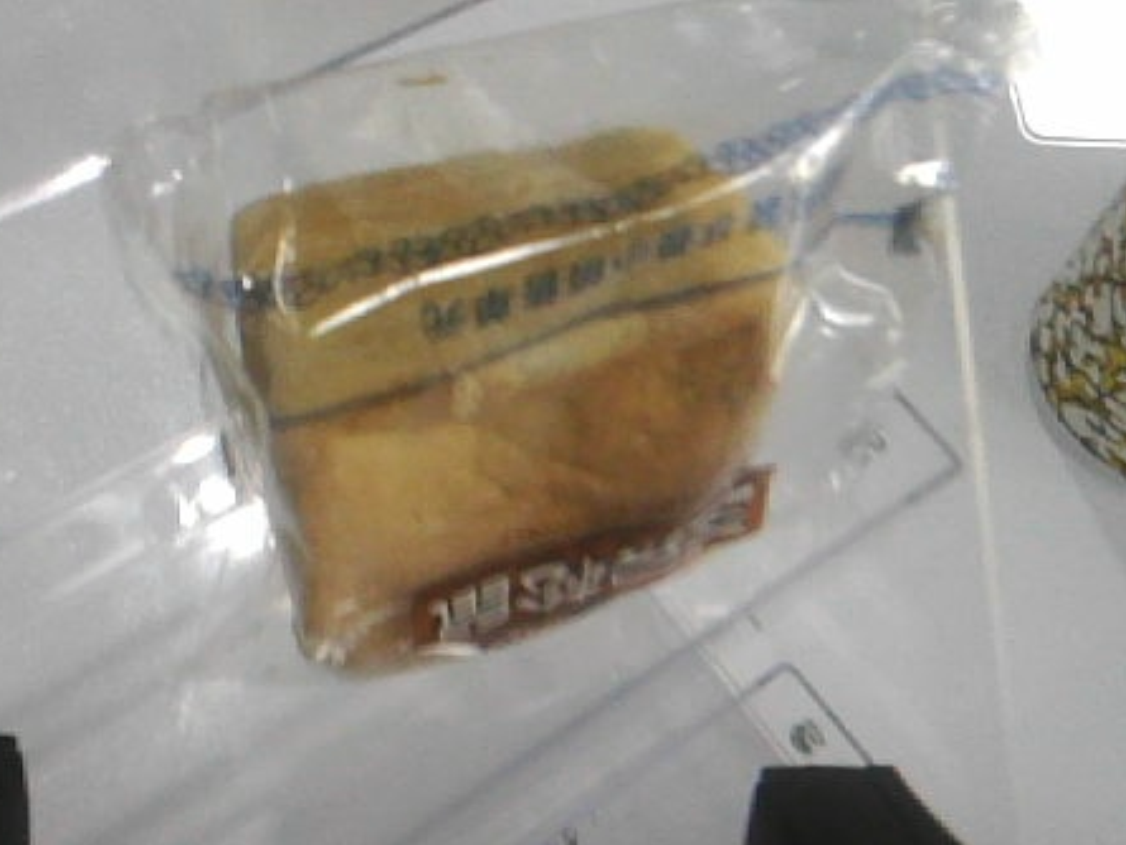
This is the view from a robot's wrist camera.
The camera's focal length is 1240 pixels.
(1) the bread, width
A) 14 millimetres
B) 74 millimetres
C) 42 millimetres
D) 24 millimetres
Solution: B
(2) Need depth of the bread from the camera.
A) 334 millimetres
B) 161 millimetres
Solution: B
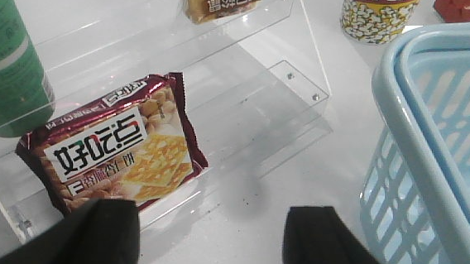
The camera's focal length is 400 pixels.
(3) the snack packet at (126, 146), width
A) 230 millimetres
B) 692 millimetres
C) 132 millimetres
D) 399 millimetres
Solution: C
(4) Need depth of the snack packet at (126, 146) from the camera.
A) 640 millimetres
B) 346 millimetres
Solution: B
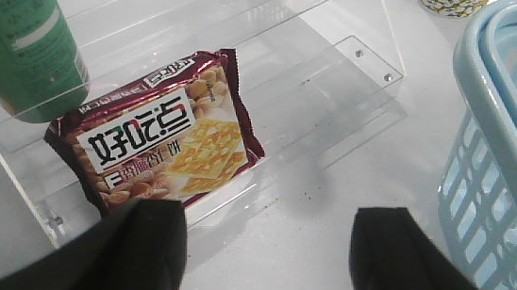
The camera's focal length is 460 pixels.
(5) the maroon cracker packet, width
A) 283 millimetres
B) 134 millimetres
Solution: B
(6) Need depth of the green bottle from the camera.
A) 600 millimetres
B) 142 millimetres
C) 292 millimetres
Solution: C
